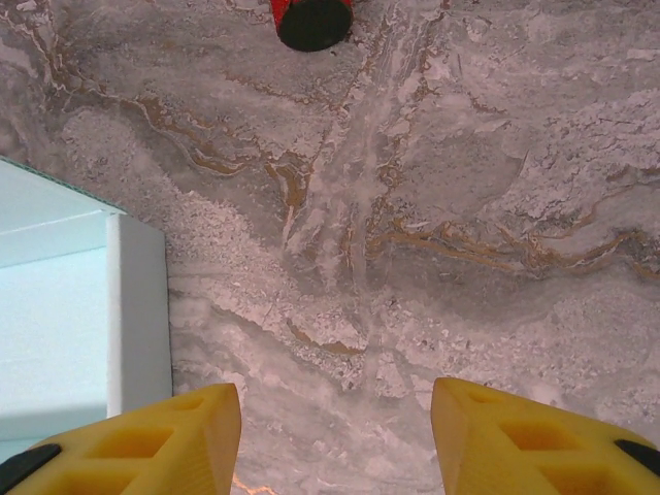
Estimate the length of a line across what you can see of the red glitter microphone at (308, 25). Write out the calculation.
True size ≈ 3.8 cm
Edge pixels: (275, 25), (350, 25)
Size in pixels = 350 - 275 = 75 px
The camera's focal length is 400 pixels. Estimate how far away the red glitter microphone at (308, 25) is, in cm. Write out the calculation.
Depth = focal length × true size / size in pixels = 400 × 3.8 / 75 = 20.3 cm
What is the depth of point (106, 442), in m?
0.067
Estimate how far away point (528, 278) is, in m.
0.175
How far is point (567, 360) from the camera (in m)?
0.166
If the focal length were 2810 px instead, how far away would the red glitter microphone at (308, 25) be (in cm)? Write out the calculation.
Depth = focal length × true size / size in pixels = 2810 × 3.8 / 75 = 142.4 cm
